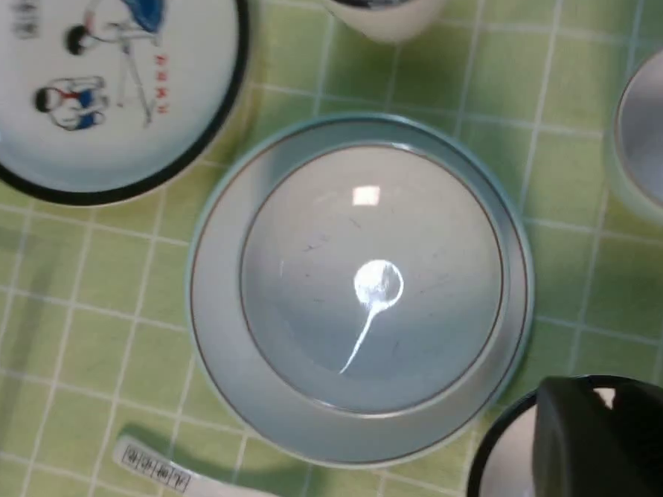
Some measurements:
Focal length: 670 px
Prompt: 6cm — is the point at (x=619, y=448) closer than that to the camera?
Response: No.

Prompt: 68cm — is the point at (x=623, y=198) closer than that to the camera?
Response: Yes.

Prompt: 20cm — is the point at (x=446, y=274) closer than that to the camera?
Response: No.

